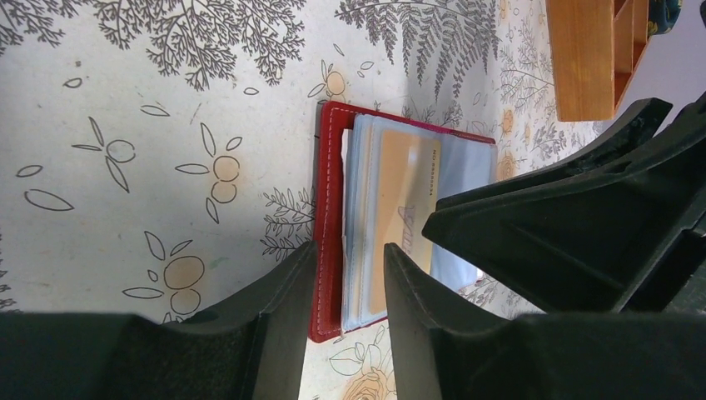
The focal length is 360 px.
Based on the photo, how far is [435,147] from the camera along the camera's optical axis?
196 millimetres

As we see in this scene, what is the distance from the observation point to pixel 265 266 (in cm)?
13.8

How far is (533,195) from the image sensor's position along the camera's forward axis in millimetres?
149

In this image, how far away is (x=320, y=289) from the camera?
0.509 feet

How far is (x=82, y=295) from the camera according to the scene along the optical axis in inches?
3.82

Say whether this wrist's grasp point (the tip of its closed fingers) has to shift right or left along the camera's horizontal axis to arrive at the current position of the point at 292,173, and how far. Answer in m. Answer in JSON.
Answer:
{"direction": "left", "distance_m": 0.022}

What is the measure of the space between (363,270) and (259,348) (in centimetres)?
10.6

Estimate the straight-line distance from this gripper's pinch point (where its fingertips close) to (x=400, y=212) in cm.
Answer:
4.3

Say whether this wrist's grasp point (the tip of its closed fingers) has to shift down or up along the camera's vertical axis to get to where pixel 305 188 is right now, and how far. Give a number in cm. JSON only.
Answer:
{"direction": "up", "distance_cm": 2.5}

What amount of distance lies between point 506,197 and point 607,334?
131 mm

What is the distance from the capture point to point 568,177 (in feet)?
0.540

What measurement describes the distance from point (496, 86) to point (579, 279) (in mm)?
164

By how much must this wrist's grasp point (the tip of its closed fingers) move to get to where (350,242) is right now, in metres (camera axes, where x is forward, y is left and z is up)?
(0.011, 0.000, 0.001)

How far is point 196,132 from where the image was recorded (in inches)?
4.48

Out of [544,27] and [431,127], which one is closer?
[431,127]

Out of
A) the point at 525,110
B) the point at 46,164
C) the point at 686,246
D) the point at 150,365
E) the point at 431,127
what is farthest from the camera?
the point at 525,110

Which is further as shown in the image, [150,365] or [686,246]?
[686,246]

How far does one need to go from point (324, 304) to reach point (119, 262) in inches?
3.25

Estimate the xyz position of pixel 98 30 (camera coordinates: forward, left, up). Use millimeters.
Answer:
(93, 67, 46)

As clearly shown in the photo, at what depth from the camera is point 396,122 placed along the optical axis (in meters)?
0.171

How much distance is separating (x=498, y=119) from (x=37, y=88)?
0.263 m

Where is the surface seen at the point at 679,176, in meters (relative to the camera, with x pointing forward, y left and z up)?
(0.130, -0.119, 0.010)

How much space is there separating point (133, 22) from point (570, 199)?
0.536 feet

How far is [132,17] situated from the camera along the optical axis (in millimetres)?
98

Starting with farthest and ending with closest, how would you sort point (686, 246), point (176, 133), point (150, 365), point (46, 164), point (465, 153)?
point (465, 153) > point (686, 246) > point (176, 133) > point (46, 164) > point (150, 365)

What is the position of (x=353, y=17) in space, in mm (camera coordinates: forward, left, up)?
(156, 1, 81)

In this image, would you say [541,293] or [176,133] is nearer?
[176,133]
